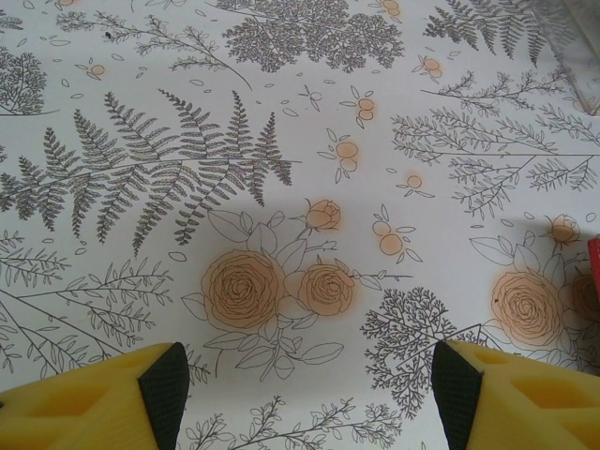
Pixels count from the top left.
the surface at (54, 128) range from camera	200 millimetres
measured depth of the surface at (356, 160)	212 millimetres
camera depth of the surface at (147, 91)	215 millimetres
Euclidean distance the surface at (187, 140) to the surface at (54, 128)	72 millimetres
camera range to the surface at (187, 140)	206 millimetres
